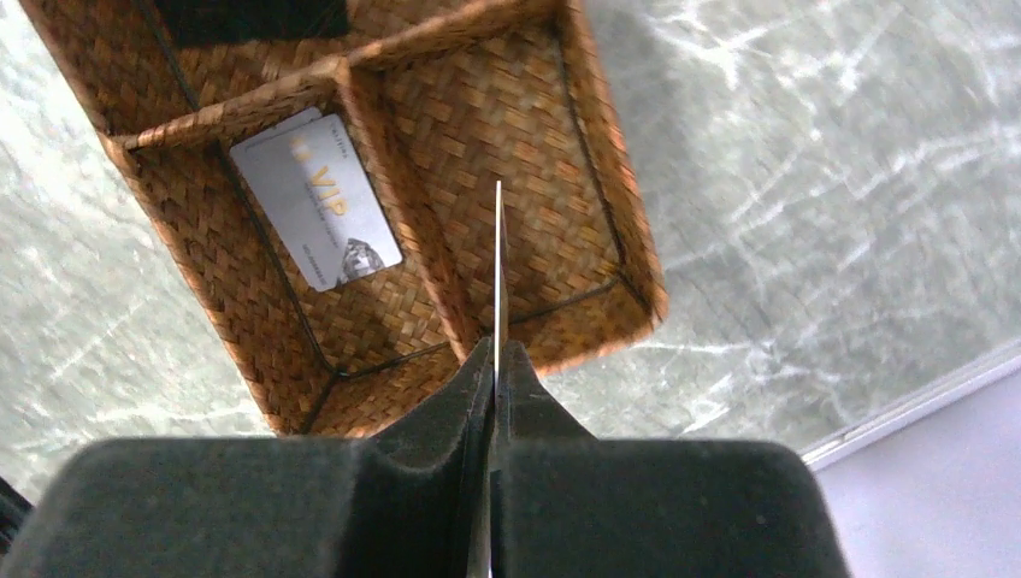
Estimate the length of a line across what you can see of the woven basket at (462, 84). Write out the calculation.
Actual size ~ 18.9 cm
Edges: (156, 229), (607, 92)
Apparent size = sqrt((607 - 156)**2 + (229 - 92)**2) = 471 px
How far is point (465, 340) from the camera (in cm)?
24.6
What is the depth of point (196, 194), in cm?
24.5
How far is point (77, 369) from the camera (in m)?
0.314
